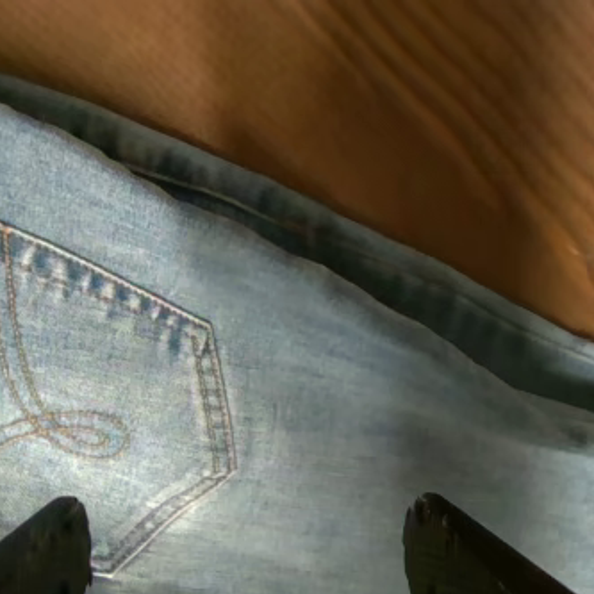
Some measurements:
If a hook dragged the stitched back pocket horizontally until it lined up with the picture's centre, would it move right or left? Answer: Right
What sign is the stitched back pocket's horizontal offset from centre if rightward counts as positive, negative or positive? Answer: Negative
